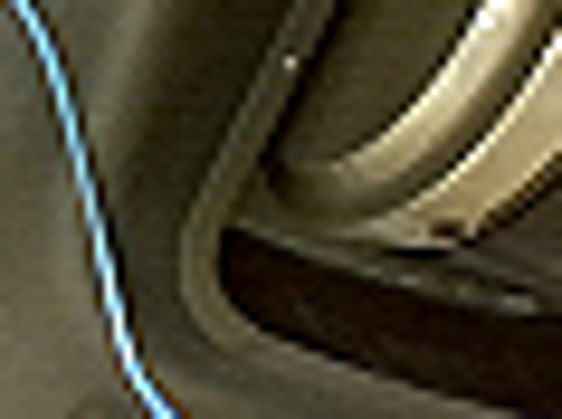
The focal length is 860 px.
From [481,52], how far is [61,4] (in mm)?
108

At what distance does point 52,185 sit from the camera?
237 mm

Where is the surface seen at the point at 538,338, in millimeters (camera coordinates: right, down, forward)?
(98, 50, 356)

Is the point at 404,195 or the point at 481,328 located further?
the point at 481,328

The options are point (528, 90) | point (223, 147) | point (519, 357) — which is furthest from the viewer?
point (519, 357)

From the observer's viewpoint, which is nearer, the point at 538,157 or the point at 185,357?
the point at 538,157

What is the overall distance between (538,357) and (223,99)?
0.174 metres

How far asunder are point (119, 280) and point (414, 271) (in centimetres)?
13.3

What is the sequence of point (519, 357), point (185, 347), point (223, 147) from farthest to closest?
point (519, 357) > point (185, 347) > point (223, 147)

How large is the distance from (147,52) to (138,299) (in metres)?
0.075

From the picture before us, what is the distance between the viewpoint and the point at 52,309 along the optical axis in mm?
250

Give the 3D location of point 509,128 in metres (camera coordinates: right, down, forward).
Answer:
(0.044, -0.016, 0.179)

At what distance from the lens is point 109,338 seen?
0.854 ft

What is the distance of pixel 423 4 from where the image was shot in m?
0.195

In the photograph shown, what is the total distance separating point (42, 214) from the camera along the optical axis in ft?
0.782

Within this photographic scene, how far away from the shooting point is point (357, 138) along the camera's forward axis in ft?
0.663

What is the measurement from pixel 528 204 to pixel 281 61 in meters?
0.067

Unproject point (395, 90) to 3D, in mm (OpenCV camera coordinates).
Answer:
(24, -26, 195)

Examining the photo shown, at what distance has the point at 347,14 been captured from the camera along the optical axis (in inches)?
8.62

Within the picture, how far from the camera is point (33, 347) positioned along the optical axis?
0.252 meters

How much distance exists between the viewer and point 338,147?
208 mm

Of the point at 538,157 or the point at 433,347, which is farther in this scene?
the point at 433,347
